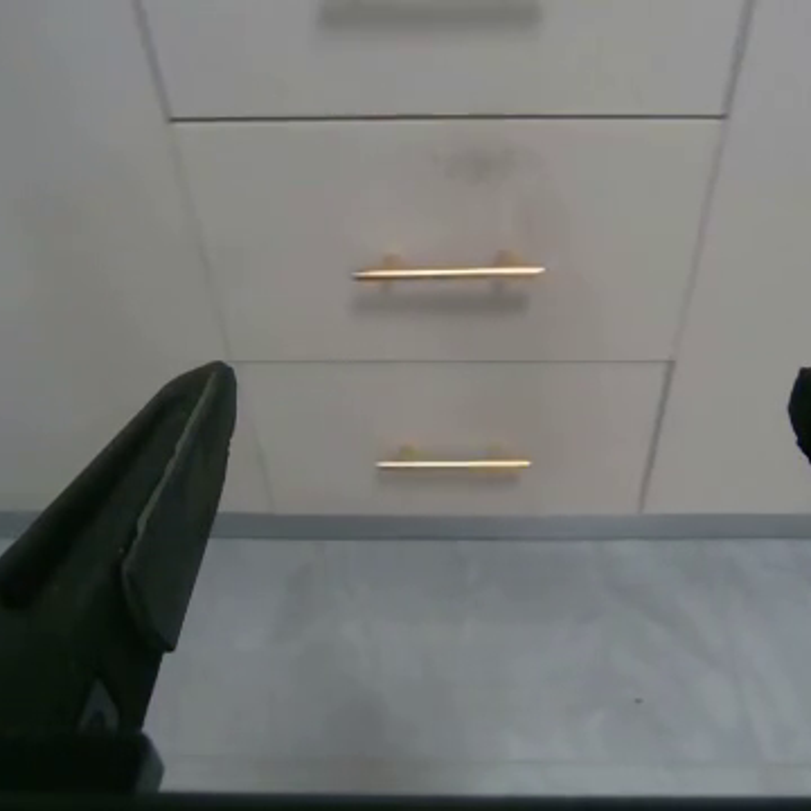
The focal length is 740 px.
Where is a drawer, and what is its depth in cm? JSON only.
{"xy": [260, 57], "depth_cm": 52.3}
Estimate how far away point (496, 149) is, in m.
0.57
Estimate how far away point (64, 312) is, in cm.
67.4
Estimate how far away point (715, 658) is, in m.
0.80
